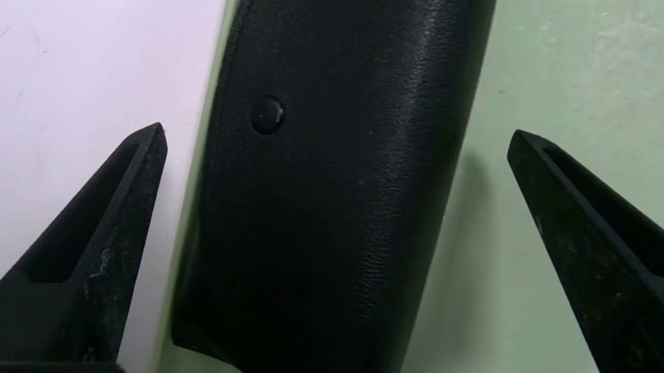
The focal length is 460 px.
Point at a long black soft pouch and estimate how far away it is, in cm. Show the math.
Position in the image: (351, 69)
Opposite edges: (213, 106), (453, 166)
Apparent span = sqrt((453 - 213)**2 + (166 - 106)**2) = 247 px
Physical span ~ 6.9 cm
Distance from the camera = focal length * physical span / apparent span = 460 * 6.9 / 247 = 12.9 cm
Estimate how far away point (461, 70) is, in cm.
11.7
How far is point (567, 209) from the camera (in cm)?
9.5
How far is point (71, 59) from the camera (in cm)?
17.3
